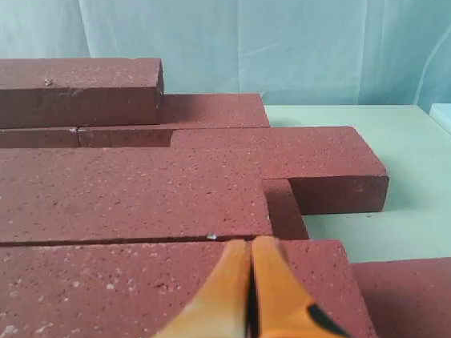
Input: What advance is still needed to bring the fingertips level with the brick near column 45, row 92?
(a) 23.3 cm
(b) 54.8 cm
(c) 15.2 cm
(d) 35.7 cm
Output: d
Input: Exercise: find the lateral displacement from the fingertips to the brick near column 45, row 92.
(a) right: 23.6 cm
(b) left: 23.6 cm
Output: b
